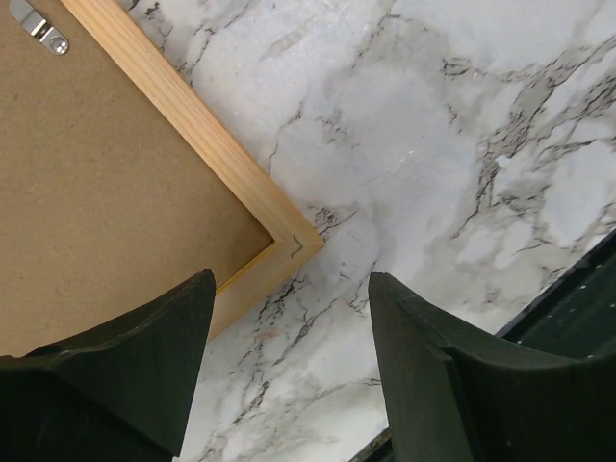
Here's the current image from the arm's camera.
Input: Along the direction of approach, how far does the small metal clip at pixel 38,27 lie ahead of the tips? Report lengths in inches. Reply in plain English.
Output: Depth-wise, along the approach, the small metal clip at pixel 38,27 lies in front of the fingers by 2.7 inches.
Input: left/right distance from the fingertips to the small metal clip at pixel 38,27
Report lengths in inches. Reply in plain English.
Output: The left/right gap between the gripper fingers and the small metal clip at pixel 38,27 measures 3.8 inches to the left.
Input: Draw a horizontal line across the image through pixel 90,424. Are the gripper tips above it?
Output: Yes.
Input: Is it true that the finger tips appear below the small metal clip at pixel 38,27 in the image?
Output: Yes.
